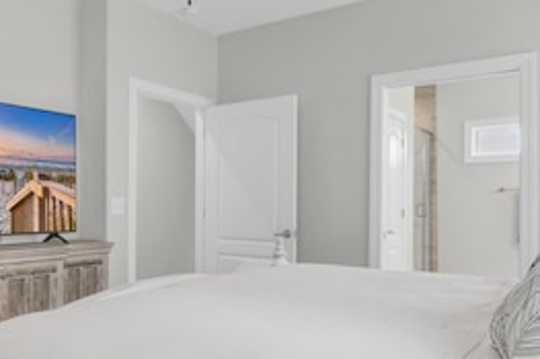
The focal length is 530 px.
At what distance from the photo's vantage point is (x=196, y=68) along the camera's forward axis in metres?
4.46

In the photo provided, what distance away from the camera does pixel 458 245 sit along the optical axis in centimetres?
540

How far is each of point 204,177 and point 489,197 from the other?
2.71 metres

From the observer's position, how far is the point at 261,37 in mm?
4467

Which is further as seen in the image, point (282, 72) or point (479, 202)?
point (479, 202)

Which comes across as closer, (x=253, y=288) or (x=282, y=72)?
(x=253, y=288)

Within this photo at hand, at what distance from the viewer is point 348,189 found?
4069 millimetres

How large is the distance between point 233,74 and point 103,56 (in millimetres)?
1292

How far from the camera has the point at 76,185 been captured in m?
3.62

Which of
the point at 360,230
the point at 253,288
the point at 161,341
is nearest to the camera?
the point at 161,341

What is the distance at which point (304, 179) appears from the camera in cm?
425

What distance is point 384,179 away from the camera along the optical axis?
3.95 meters

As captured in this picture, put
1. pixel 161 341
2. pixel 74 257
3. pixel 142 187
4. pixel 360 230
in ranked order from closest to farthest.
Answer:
1. pixel 161 341
2. pixel 74 257
3. pixel 360 230
4. pixel 142 187

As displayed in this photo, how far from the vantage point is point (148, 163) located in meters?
5.15

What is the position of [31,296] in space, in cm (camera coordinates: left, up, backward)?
(138, -68, -292)

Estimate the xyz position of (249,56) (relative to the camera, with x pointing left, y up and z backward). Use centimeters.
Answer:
(20, 103, -452)

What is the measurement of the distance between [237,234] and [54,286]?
1.60 metres

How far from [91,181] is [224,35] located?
6.02ft

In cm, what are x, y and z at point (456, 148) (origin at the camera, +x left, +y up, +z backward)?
(-176, 29, -544)

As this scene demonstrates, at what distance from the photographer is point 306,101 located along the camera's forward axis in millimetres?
4245

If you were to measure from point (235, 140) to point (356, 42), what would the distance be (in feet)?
3.88

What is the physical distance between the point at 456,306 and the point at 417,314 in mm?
183

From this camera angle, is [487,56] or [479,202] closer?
[487,56]
